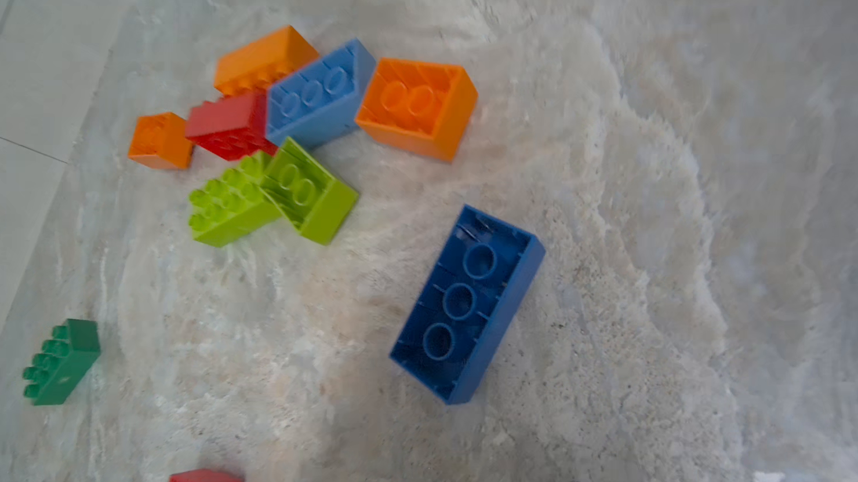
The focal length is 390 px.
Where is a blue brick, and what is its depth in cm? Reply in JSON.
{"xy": [318, 97], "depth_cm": 19.6}
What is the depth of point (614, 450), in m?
0.12
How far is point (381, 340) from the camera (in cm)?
17.4
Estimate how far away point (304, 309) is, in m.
0.20
